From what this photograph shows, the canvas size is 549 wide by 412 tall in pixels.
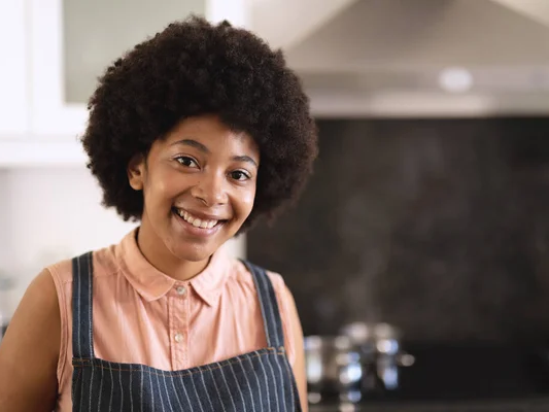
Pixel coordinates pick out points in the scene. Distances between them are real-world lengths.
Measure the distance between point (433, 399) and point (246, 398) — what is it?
810 millimetres

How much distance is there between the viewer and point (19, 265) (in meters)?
1.85

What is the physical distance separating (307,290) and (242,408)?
109 cm

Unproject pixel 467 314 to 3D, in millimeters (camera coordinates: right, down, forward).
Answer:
(598, 338, 1950)

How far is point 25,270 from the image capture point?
6.06 ft

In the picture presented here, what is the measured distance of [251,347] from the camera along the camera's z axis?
895mm

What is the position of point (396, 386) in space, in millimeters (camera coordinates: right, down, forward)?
(313, 465, 1614)

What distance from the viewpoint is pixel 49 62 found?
4.63 feet

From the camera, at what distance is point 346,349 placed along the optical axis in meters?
1.70

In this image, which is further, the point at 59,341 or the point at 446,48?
the point at 446,48

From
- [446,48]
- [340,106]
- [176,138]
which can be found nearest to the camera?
[176,138]

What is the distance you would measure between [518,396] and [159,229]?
1.12m

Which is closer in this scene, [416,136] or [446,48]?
[446,48]

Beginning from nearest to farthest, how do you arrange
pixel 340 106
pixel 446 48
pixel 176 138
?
1. pixel 176 138
2. pixel 446 48
3. pixel 340 106

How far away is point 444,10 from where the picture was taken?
1.39 metres

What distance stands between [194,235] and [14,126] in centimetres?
84

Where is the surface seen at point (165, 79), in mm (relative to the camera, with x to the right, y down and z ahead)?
(-131, -152, 755)

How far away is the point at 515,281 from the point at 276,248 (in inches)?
29.4

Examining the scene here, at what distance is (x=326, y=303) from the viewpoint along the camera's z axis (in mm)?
1929

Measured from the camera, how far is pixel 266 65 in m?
0.78

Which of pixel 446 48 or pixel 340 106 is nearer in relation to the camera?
pixel 446 48

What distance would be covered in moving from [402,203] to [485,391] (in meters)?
0.60

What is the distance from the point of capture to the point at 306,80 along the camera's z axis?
1379 millimetres
